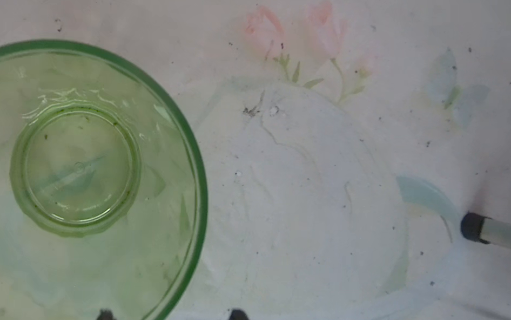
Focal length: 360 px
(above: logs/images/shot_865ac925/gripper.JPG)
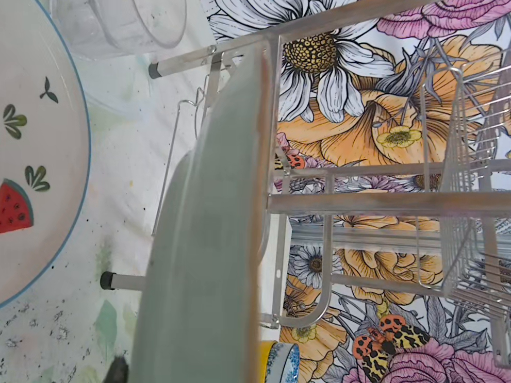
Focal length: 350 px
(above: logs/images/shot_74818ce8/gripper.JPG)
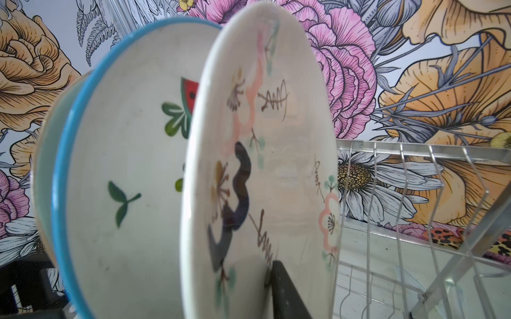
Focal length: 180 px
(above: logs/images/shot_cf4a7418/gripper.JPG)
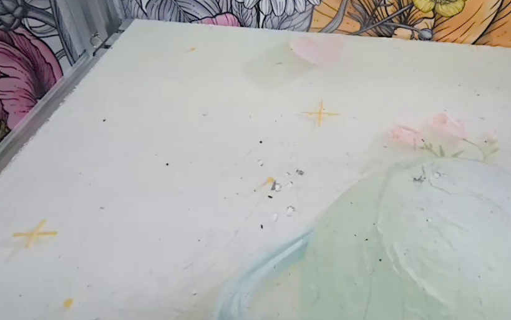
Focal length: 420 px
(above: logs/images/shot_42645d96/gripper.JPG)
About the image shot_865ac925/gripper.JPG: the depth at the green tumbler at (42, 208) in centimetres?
16.3 centimetres
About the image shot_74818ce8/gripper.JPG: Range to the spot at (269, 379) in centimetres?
57.2 centimetres
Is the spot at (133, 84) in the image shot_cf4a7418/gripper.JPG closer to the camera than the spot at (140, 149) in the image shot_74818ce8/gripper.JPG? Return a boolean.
True
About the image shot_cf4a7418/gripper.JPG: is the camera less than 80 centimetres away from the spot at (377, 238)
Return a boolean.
True
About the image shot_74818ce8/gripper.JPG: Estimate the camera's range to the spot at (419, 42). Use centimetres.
58.3 centimetres
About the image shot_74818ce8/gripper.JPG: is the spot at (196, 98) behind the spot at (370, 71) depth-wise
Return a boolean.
False
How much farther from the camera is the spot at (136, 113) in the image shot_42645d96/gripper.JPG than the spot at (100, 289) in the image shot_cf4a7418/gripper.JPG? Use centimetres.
28.2 centimetres
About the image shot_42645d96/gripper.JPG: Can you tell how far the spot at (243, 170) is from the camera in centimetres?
29.4 centimetres
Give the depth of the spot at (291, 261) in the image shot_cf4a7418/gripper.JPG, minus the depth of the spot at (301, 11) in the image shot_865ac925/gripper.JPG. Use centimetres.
-8.3 centimetres
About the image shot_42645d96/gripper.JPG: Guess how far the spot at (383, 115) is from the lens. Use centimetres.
32.0 centimetres
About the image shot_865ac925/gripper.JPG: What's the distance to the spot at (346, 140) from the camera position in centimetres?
22.9 centimetres
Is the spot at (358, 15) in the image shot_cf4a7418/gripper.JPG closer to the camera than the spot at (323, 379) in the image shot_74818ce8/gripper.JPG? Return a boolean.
True
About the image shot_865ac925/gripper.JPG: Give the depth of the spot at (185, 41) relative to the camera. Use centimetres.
18.6 centimetres
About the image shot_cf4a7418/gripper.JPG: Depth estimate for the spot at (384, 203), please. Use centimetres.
44.2 centimetres
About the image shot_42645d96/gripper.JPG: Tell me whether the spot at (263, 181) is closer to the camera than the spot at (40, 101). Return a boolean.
True
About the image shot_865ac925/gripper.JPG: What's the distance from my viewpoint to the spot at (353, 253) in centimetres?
23.7 centimetres
